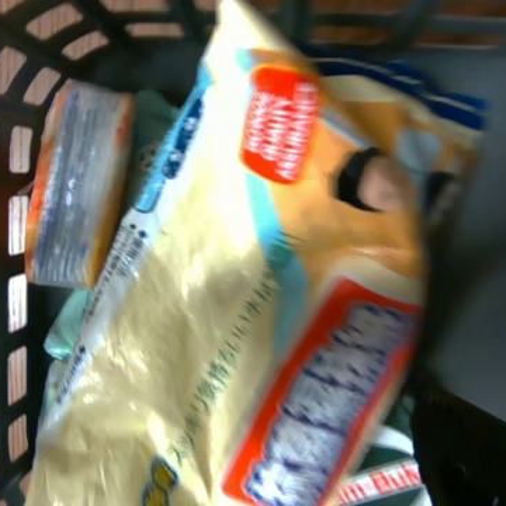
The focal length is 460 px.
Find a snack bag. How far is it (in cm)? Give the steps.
Location: (238, 363)
Opposite edges: (114, 244), (407, 364)
Size in the image = √((407 − 114)² + (364 − 244)²) = 317 px
Real size ≈ 11.1 cm
Depth = focal length × real size / size in the image = 460 × 11.1 / 317 = 16.1 cm
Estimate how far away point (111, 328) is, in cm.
17.0
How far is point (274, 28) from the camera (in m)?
0.146
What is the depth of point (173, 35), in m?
0.175
